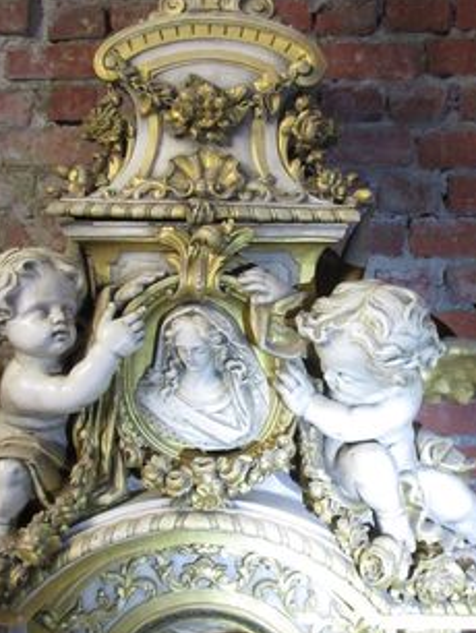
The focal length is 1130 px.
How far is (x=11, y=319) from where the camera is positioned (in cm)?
185

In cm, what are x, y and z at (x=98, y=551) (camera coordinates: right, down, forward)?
(-24, 40, 191)

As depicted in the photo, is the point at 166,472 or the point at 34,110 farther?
the point at 34,110

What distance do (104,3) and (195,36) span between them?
673mm

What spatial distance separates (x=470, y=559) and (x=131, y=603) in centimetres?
59

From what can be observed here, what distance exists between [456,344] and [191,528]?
57cm

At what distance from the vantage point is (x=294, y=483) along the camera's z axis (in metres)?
1.98

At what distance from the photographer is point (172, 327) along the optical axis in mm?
1848

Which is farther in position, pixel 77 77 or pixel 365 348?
pixel 77 77

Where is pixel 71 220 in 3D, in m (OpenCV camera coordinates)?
(-0.28, -0.16, 1.90)

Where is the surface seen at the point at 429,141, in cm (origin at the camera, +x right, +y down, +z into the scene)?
(41, -38, 243)

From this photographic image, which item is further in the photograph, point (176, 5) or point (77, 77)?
point (77, 77)

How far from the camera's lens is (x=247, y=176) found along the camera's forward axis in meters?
1.90

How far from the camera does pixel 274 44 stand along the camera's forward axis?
1857mm

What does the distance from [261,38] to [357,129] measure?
63 cm

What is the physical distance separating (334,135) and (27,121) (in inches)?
33.2

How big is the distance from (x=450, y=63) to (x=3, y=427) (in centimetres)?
122

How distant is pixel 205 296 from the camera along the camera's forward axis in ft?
6.13

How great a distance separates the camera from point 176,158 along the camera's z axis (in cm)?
189

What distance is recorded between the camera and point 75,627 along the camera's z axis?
6.44 feet

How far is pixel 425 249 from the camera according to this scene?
2448mm
